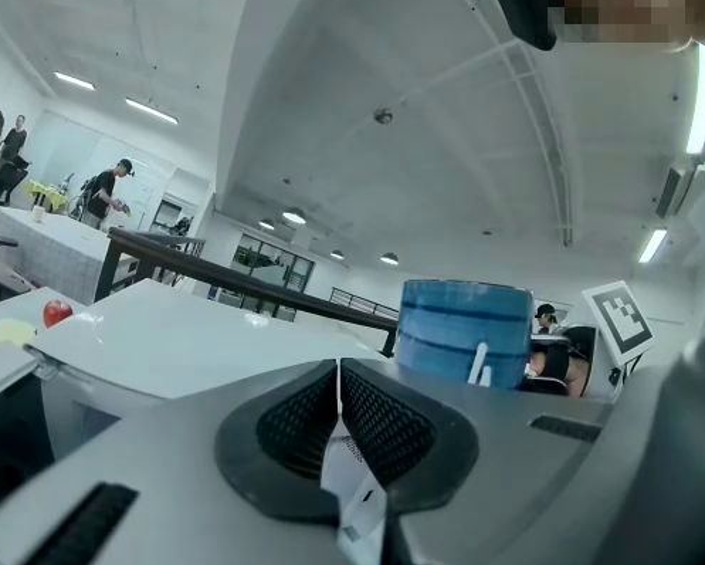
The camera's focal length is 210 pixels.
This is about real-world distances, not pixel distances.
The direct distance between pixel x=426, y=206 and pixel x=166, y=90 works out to 5.3 metres.
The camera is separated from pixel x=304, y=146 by 3.1 metres.
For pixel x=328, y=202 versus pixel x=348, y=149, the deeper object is pixel x=328, y=202.
